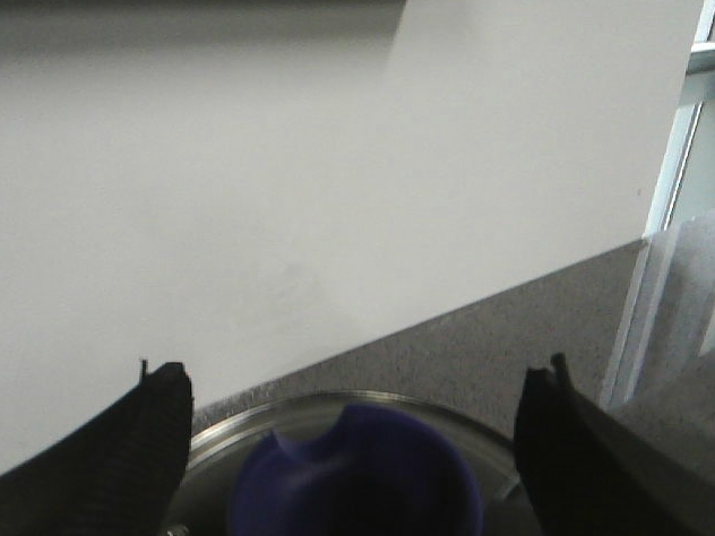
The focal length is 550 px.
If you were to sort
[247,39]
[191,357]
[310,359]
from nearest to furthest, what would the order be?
1. [247,39]
2. [191,357]
3. [310,359]

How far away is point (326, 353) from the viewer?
19.40 inches

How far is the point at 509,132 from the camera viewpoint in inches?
19.28

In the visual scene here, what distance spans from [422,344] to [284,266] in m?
0.153

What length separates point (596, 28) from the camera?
0.491m

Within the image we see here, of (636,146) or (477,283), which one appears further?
(636,146)

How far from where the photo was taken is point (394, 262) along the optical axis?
486 millimetres

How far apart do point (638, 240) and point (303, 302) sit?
44.4 centimetres

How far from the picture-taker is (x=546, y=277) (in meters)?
0.601

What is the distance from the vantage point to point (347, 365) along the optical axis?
18.91 inches

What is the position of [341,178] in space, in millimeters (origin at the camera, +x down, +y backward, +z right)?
(-69, -421, -13)

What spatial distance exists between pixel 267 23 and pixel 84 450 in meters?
0.324

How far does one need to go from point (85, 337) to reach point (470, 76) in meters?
0.344

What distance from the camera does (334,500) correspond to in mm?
157

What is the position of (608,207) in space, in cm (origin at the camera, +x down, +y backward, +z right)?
(-6.7, -61.7, 27.8)

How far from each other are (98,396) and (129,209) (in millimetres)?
140

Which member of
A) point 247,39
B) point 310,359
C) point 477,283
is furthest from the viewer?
point 477,283

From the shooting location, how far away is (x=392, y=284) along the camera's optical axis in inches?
19.57

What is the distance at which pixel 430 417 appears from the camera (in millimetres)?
235

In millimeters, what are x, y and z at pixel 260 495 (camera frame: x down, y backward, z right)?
(61, -151, -26)

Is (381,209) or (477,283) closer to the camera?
(381,209)

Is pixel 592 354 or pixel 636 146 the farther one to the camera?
pixel 636 146

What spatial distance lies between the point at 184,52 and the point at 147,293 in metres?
0.160
